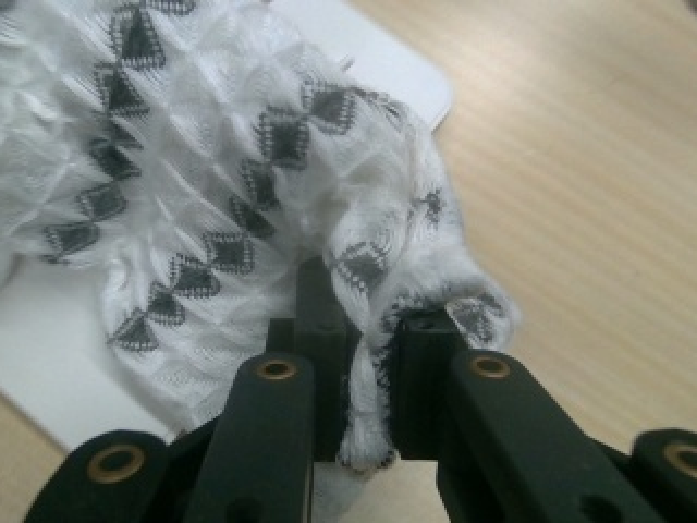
Prompt: What distance is the surface at x=49, y=212 from the camera at? Roughly is fine.
Response: I'd say 10 centimeters.

Prompt: How far does the camera sit from the surface at x=510, y=256? Roughly is fine.
Response: 17 centimeters from the camera.

Prompt: In this picture, how far from the camera is the surface at x=184, y=125? Roughly is fine.
Response: Somewhere near 9 centimeters.

Prompt: What is the true 3D distance from the surface at x=510, y=256 to the surface at x=462, y=40? Roughly is fine.
Response: That's roughly 10 centimeters.

Prompt: Say the depth of the surface at x=266, y=173. Roughly is fine.
Response: I'd estimate 9 centimeters.

Prompt: Guess how far the surface at x=462, y=40 is from the lens. Roughly is fine.
Response: Roughly 21 centimeters.

